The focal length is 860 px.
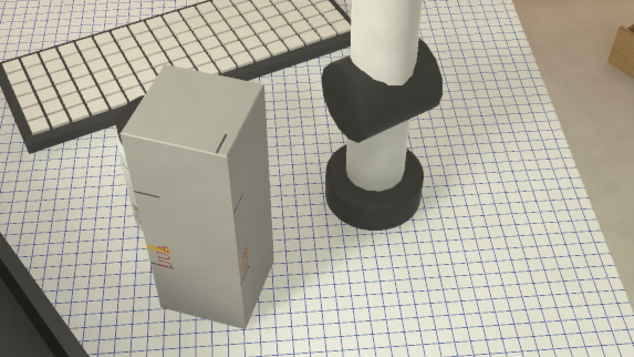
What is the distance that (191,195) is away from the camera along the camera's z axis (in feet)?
1.865

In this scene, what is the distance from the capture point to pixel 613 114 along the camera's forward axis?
2.112m

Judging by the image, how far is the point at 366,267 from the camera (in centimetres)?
71.5

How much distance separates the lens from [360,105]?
63.9 cm

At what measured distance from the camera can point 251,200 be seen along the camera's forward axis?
60.8 centimetres

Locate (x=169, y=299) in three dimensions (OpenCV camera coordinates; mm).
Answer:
(-116, 95, 673)

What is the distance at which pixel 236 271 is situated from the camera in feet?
2.024

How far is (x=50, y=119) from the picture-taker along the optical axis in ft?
2.657

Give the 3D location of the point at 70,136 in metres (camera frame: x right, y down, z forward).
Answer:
(-0.231, -0.039, 0.809)

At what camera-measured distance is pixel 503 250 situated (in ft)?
2.388

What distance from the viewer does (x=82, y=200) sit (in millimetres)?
764

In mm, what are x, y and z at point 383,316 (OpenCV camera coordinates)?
(53, 110, 682)
